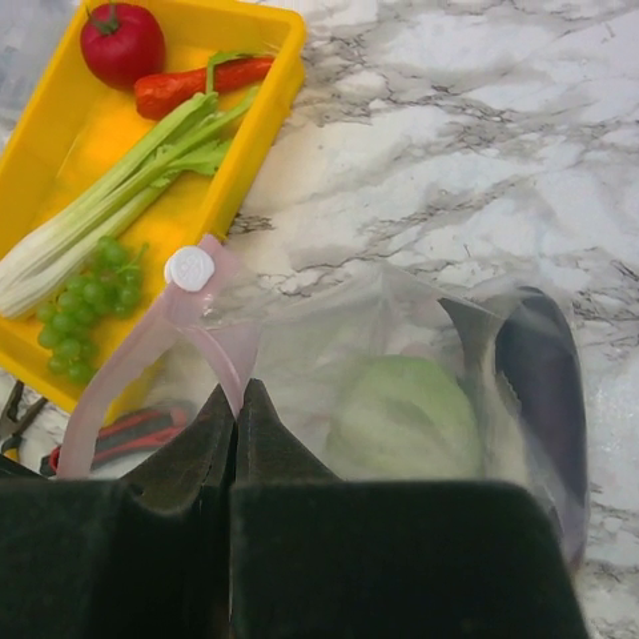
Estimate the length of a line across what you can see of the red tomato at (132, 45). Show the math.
Real span ≈ 7.8 cm
Edges: (81, 45), (164, 45)
Apparent span = 164 − 81 = 83 px
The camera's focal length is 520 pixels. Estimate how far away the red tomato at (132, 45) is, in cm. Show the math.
Depth = focal length × real span ÷ apparent span = 520 × 7.8 ÷ 83 = 48.9 cm
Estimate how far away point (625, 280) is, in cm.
35.6
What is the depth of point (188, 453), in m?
0.09
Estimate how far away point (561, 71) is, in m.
0.40
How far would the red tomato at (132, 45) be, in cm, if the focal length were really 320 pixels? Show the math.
Depth = focal length × real span ÷ apparent span = 320 × 7.8 ÷ 83 = 30.1 cm
